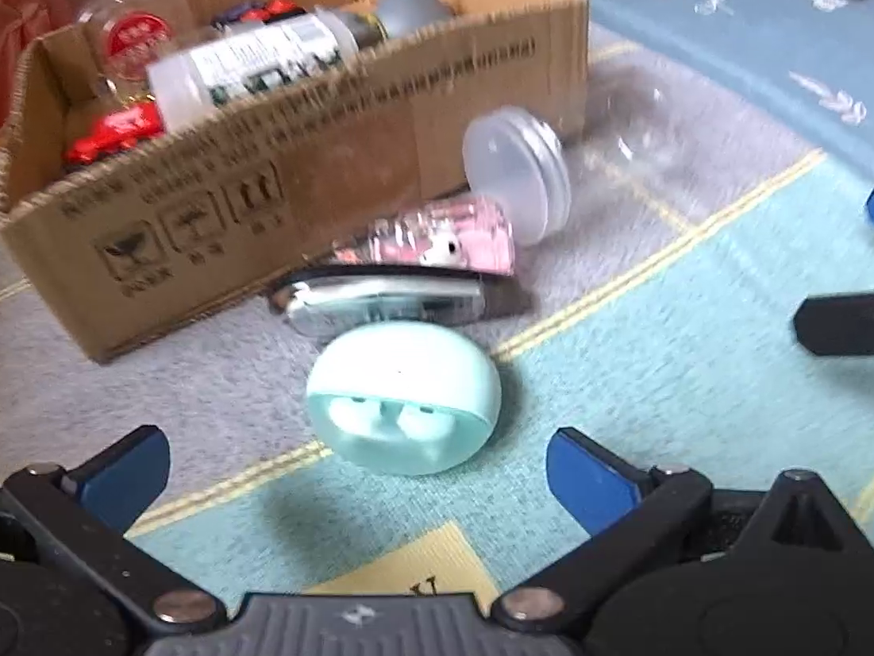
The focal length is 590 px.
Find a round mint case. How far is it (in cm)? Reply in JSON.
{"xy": [402, 398], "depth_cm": 16.8}
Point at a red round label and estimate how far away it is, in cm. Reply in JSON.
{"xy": [133, 36], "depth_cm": 30.9}
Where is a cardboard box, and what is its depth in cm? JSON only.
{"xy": [155, 237], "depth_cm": 19.7}
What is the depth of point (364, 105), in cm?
20.4
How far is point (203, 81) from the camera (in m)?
0.21
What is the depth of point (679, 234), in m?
0.23
